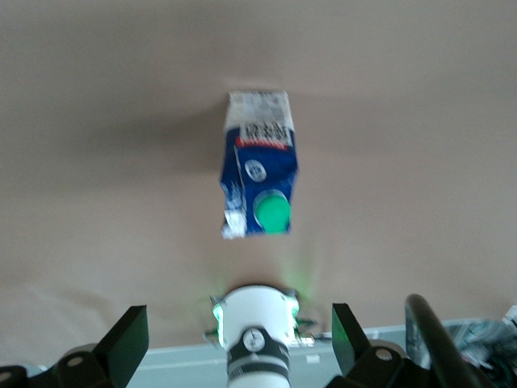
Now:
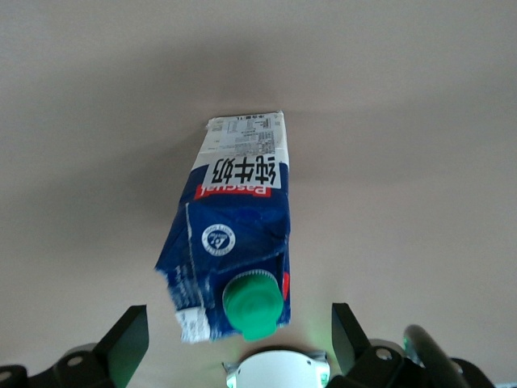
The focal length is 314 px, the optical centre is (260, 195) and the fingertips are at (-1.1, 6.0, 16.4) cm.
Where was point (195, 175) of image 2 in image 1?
[232, 132]
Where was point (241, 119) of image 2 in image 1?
[256, 95]
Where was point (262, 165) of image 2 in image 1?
[278, 130]
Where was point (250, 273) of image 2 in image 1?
[273, 193]
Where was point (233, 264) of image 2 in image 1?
[265, 186]
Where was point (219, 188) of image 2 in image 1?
[253, 142]
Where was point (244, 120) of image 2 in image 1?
[259, 97]
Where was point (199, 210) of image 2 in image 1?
[244, 152]
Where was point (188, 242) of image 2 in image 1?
[238, 170]
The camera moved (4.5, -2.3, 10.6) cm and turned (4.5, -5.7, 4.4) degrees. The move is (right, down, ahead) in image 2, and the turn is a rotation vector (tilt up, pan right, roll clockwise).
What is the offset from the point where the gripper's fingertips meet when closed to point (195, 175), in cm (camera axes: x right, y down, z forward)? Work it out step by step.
In image 1: (232, 132)
Lens distortion: small
Corrected for the turn = (232, 132) rotated by (-4.5, 5.7, -4.4) degrees = (260, 159)
Disparity in x = 260 - 195 = 65 px
Pixels from centre = 260 - 260 = 0 px
Depth = (focal length * move right - pixels from centre * move ahead) / disparity = (314 * 4.5 - 0 * 10.6) / 65 = (1413 - 0) / 65 = 1413 / 65 = 21.7 cm
Right of the camera = (x - centre x) * depth / focal length = (195 - 260) * 21.7 / 314 = -4.5 cm
Down from the camera = (y - centre y) * depth / focal length = (175 - 195) * 21.7 / 314 = -1.4 cm
Offset = (right, down, depth) - fingertips = (-4.5, -1.4, 21.7) - (-1.1, 6.0, 16.4) = (-3.4, -7.4, 5.3) cm
Between the fingers? no
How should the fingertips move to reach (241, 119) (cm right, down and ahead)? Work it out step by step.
In image 1: (256, 95)
Lens distortion: small
Corrected for the turn = (256, 95) rotated by (-4.5, 5.7, -4.4) degrees = (280, 121)
Disparity in x = 280 - 241 = 39 px
Pixels from centre = 280 - 260 = 20 px
Depth = (focal length * move right - pixels from centre * move ahead) / disparity = (314 * 4.5 - 20 * 10.6) / 39 = (1413 - 212) / 39 = 1201 / 39 = 30.8 cm
Right of the camera = (x - centre x) * depth / focal length = (241 - 260) * 30.8 / 314 = -1.9 cm
Down from the camera = (y - centre y) * depth / focal length = (119 - 195) * 30.8 / 314 = -7.5 cm
Offset = (right, down, depth) - fingertips = (-1.9, -7.5, 30.8) - (-1.1, 6.0, 16.4) = (-0.8, -13.5, 14.4) cm
Between the fingers? no
